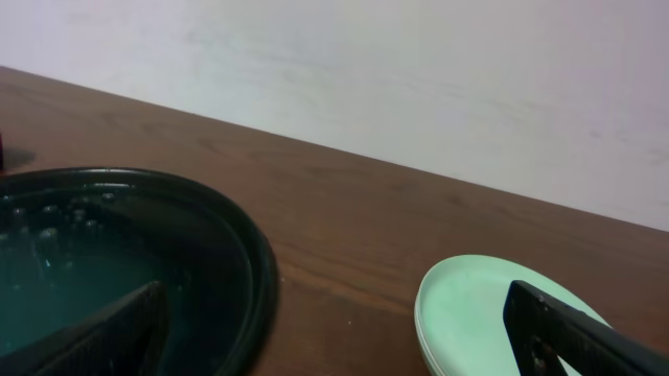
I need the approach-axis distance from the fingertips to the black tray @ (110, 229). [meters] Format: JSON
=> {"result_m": 0.224}
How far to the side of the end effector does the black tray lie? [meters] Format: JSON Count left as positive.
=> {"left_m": 0.229}
